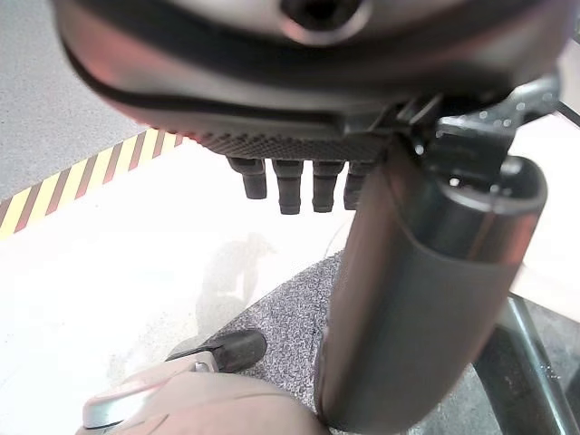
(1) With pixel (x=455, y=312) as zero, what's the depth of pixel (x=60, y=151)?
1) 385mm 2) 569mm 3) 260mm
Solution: 2) 569mm
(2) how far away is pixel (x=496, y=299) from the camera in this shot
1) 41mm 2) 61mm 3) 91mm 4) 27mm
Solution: 2) 61mm
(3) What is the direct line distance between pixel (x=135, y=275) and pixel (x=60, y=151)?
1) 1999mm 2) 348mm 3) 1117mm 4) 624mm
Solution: 2) 348mm
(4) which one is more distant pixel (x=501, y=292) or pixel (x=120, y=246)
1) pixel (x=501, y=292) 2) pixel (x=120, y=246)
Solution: 2) pixel (x=120, y=246)
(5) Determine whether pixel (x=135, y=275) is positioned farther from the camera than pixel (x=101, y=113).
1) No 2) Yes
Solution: 1) No
